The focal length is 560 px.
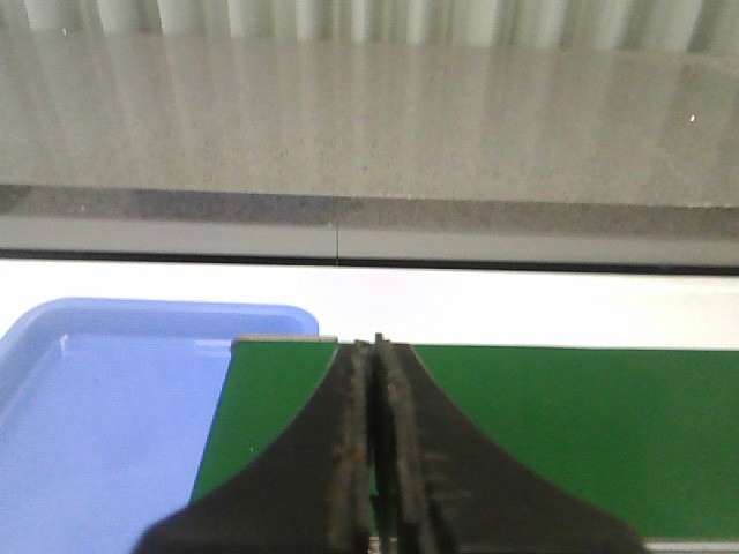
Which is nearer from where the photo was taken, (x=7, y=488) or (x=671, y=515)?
(x=671, y=515)

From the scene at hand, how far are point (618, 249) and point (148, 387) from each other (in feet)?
1.61

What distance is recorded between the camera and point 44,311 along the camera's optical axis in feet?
1.65

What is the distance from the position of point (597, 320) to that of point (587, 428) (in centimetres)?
21.5

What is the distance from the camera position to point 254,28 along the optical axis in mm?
1049

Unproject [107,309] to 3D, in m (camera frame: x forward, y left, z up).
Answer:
(0.510, 0.235, -0.052)

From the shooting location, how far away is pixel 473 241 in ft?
2.01

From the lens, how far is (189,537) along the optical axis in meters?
0.05

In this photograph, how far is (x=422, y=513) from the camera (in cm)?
6.5

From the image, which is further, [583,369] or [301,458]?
[583,369]

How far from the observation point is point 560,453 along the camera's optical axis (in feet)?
1.16

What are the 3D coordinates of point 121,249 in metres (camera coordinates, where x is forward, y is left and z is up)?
(0.622, 0.272, 0.002)

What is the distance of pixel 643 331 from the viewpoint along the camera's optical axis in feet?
1.80

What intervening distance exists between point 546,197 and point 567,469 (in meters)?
0.30

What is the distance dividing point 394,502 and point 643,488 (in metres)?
0.32

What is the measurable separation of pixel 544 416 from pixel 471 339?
16.3 centimetres

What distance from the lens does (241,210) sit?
58.5cm

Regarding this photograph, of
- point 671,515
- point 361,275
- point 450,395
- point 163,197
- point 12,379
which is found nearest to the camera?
point 671,515

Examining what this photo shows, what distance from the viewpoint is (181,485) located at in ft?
1.31

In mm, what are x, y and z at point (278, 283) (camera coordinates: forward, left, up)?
(601, 97, -34)

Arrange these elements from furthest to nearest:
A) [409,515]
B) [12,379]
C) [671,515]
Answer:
[12,379] > [671,515] > [409,515]

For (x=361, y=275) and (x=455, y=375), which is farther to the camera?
(x=361, y=275)

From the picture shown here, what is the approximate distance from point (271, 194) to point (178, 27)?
26.53 inches
